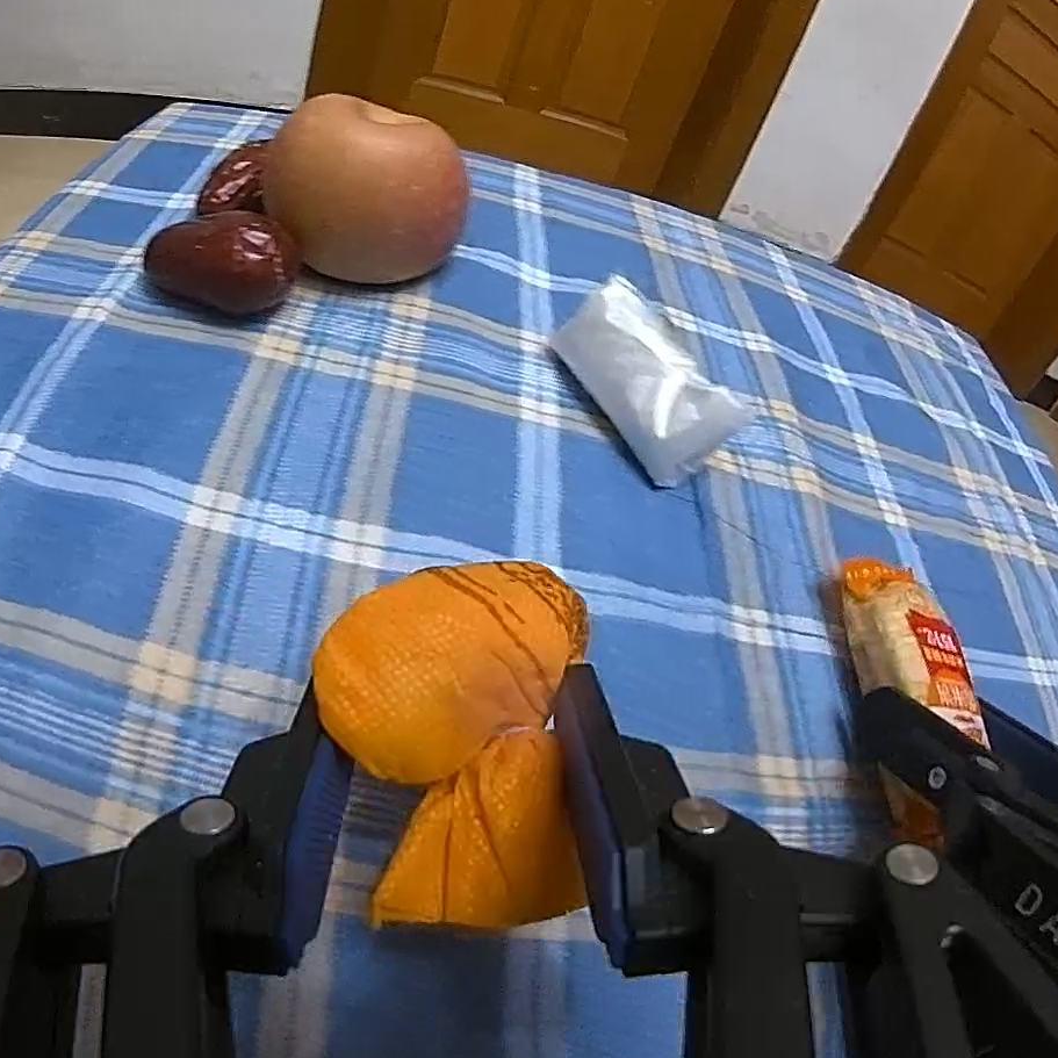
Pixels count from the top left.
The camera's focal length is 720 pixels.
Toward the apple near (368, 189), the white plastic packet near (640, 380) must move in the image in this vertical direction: up.
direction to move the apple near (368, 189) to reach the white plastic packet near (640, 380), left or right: right
